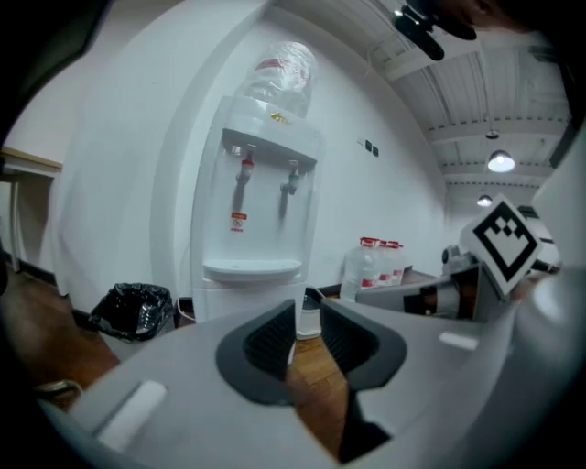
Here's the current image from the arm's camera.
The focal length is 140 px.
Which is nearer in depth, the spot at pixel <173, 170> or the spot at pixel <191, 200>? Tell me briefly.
The spot at pixel <173, 170> is nearer.
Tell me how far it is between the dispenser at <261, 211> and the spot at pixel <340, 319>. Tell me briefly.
roughly 28.8 centimeters
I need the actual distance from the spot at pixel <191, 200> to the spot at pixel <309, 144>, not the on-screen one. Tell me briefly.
Around 57.3 centimeters, point to point.
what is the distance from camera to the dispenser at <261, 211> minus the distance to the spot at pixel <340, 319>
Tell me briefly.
The gap is 24.2 centimeters.
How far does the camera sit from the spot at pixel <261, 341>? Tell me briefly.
I'd say 6.5 centimeters.
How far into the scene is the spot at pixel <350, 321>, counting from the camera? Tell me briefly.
6.9 centimeters from the camera.
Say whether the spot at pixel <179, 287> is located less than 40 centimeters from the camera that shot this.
no
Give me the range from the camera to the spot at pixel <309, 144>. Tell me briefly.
31.9 centimeters or so.
